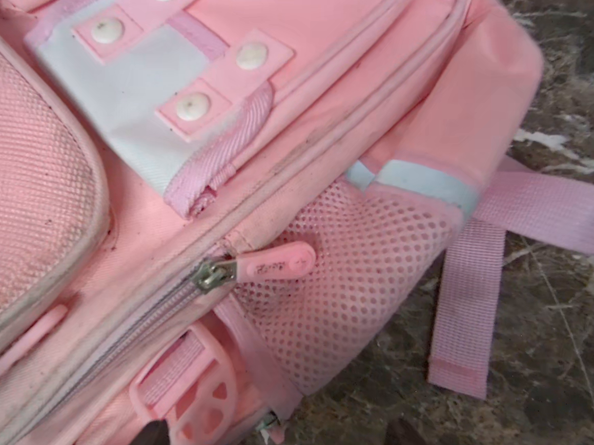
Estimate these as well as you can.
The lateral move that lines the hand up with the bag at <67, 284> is 6.8 cm to the left.
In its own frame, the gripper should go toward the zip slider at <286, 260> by 0.6 cm to the right and 3.0 cm up.
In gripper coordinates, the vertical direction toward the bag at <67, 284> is up.
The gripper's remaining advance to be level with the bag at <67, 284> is 3.7 cm.
